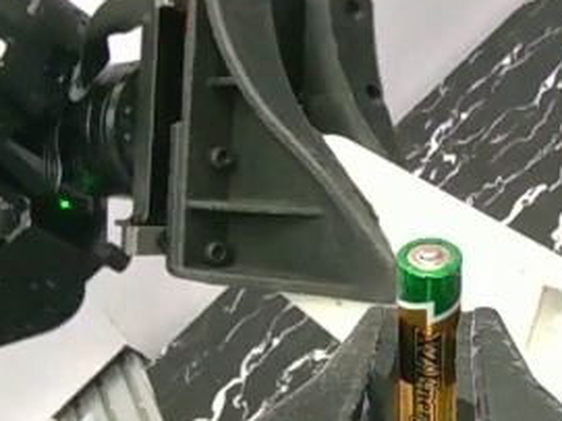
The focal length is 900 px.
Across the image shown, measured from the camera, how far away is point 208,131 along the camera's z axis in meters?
0.290

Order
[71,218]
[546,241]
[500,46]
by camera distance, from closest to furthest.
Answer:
[71,218] → [546,241] → [500,46]

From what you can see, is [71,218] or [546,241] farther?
[546,241]

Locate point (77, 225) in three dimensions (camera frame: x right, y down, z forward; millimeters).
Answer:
(-77, 6, 381)

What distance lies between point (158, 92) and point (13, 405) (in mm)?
673

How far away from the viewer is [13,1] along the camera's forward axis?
0.333 meters

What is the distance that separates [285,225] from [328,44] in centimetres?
6.9

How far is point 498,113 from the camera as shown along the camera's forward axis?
79.4cm

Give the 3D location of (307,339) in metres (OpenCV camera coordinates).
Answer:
(0.026, 0.109, 0.774)

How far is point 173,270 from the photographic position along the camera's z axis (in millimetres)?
290

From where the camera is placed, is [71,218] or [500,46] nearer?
[71,218]

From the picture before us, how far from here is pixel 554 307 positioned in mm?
205

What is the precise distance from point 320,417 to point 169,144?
0.700 ft

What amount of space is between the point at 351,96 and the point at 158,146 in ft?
0.207

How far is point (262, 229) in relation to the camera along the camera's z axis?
283mm

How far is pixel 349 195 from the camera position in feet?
0.840

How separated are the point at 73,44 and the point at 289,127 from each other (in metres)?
0.114

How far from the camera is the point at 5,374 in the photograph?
0.886 m

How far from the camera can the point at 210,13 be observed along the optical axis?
0.282 m

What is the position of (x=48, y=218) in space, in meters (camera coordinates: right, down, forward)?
(-0.086, 0.003, 0.372)

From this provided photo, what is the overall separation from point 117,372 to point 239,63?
68.5 cm

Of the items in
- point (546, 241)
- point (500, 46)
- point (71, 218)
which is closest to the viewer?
point (71, 218)
